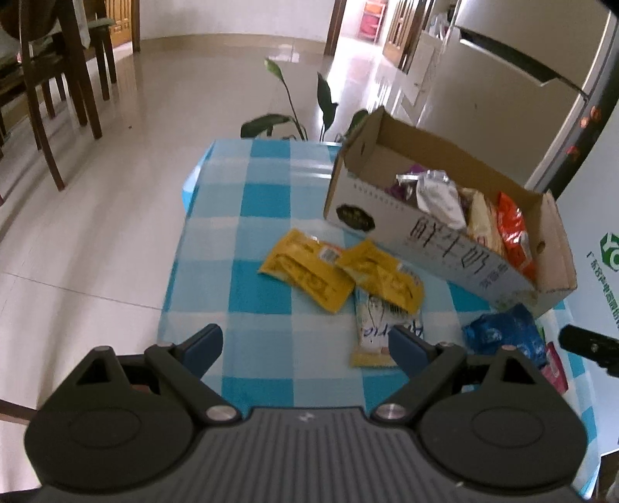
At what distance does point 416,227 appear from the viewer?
9.90 inches

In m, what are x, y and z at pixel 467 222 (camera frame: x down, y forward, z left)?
(-0.045, 0.304, -0.193)

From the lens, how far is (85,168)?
718 mm

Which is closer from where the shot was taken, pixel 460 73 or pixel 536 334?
pixel 536 334

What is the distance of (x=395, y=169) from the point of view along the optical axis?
369 mm

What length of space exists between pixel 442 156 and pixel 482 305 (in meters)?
0.221

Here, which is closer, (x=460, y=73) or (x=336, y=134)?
(x=460, y=73)

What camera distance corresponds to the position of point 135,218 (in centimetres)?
63.0

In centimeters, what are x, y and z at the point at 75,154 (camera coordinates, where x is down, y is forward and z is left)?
(-39.1, 75.7, 85.5)

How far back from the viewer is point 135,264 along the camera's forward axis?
1.821 feet

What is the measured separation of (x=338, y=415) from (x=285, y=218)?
258mm

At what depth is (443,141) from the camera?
351 mm

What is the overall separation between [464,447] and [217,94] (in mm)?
1452

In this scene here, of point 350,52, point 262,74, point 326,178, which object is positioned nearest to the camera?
point 326,178

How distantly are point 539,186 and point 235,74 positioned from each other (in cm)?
156.6

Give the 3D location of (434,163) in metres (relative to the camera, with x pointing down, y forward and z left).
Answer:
(-0.142, 0.380, -0.189)

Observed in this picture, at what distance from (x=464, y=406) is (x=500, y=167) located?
0.651m

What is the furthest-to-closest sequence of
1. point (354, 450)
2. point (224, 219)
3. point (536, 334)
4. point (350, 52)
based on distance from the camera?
point (350, 52) > point (224, 219) > point (536, 334) > point (354, 450)

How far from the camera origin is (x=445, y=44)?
0.717 metres

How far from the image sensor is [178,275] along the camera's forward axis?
249 millimetres

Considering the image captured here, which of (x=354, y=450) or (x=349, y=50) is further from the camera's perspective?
(x=349, y=50)

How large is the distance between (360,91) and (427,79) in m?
0.553

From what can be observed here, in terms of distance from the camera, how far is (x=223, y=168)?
0.343 meters
